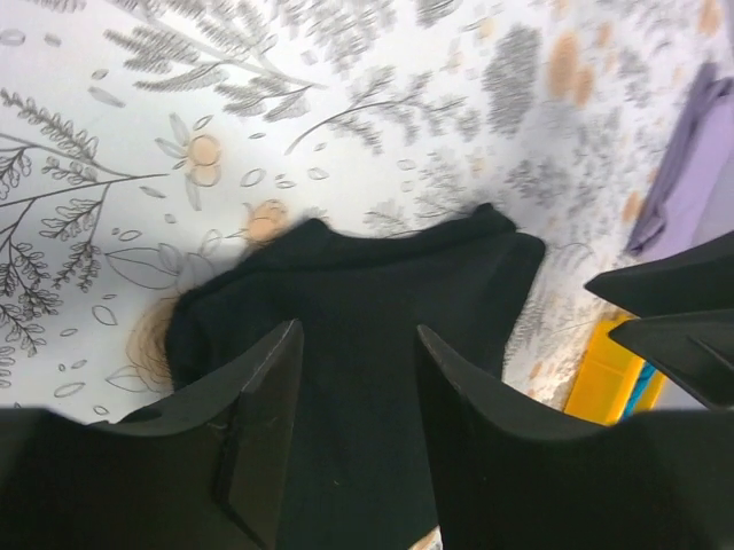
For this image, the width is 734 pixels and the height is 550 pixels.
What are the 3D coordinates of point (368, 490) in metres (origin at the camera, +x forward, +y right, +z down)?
(0.260, 0.006, 0.123)

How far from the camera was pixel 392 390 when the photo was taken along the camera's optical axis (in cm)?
25.3

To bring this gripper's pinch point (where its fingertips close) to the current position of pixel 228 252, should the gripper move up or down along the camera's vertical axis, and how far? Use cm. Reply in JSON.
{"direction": "up", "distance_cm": 2.8}

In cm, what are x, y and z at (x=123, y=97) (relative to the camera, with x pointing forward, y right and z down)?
(13.3, -7.0, -5.4)

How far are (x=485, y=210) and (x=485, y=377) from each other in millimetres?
203

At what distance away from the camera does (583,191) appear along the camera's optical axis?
389 mm

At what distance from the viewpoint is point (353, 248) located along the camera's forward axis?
8.51 inches

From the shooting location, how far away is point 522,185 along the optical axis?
313 mm

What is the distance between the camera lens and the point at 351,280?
0.702 feet

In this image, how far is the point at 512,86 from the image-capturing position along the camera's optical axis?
26.5cm

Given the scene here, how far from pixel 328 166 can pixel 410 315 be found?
0.314 feet

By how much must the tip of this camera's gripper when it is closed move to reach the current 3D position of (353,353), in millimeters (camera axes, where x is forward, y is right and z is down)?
(77, -1, 19)

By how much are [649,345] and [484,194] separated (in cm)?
12.5

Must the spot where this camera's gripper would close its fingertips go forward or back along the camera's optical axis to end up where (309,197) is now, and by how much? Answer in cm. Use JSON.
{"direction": "forward", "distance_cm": 4.3}

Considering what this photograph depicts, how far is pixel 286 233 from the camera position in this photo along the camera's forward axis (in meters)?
0.189

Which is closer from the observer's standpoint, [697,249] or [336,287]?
[336,287]

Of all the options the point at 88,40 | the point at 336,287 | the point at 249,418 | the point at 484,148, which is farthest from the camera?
the point at 484,148

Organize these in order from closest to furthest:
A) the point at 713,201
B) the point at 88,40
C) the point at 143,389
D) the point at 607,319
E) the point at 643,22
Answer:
the point at 88,40
the point at 143,389
the point at 643,22
the point at 607,319
the point at 713,201

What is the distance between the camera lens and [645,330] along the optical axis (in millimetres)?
218

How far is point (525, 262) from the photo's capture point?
12.13 inches

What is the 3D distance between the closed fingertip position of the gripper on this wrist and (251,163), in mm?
75

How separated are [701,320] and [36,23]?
280 millimetres

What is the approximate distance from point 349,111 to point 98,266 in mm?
114

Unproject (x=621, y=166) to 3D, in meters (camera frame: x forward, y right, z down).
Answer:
(0.432, 0.255, -0.109)

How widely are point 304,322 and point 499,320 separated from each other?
0.536 ft

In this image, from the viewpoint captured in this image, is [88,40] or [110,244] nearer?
[88,40]

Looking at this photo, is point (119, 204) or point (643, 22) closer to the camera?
point (119, 204)
